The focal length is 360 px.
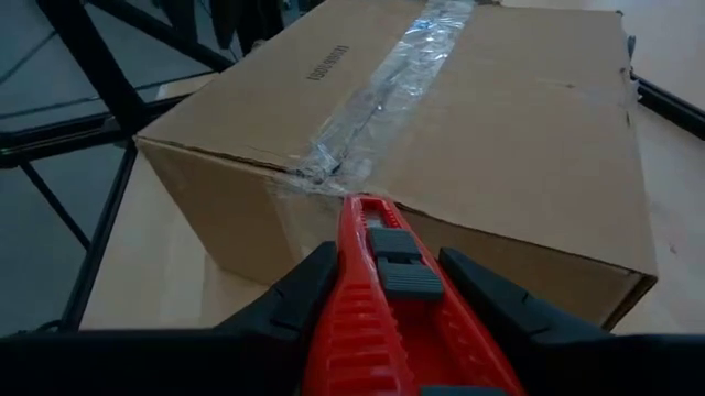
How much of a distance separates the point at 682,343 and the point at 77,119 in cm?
73.2

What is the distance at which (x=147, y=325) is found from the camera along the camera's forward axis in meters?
0.332

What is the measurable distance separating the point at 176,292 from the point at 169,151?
0.189 metres

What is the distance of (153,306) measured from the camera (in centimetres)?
34.5

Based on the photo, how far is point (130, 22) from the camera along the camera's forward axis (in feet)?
1.567

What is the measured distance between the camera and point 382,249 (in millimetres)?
91

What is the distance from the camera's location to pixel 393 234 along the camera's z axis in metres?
0.099

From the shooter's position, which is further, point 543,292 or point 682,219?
point 682,219

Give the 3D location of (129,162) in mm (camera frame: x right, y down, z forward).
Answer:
(-330, -54, 515)

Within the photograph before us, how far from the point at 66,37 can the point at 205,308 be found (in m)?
0.411

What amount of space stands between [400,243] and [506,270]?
97 millimetres

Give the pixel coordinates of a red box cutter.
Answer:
[380,288]

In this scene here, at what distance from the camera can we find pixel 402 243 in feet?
0.313

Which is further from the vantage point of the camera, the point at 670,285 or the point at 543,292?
the point at 670,285

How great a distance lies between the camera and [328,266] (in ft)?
0.287

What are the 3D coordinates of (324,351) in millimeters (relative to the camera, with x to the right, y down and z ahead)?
(-5, 26, 61)

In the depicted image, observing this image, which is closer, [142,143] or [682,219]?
[142,143]

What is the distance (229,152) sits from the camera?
211 millimetres
